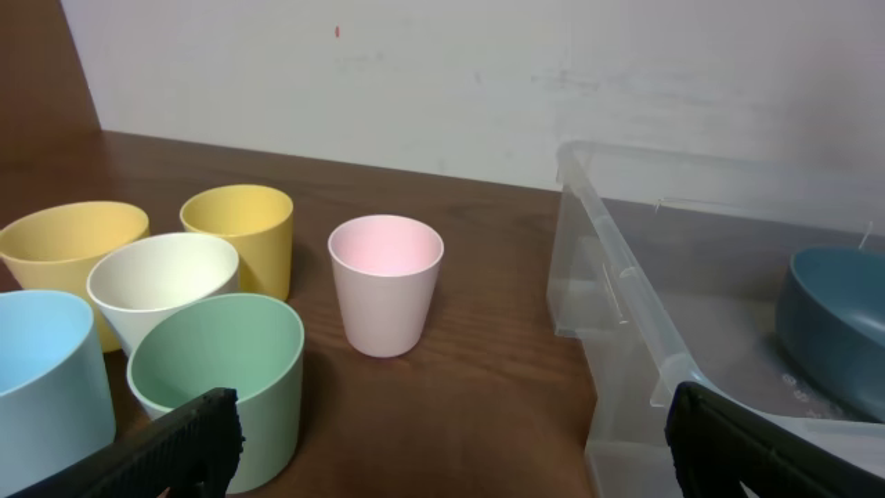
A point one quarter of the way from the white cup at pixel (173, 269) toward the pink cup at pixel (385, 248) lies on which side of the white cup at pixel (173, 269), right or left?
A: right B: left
A: right
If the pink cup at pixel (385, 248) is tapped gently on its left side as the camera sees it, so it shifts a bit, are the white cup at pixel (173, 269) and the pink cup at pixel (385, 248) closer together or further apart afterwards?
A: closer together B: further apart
B: further apart
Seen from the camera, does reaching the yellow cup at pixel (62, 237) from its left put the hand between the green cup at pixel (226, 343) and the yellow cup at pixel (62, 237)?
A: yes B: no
B: no
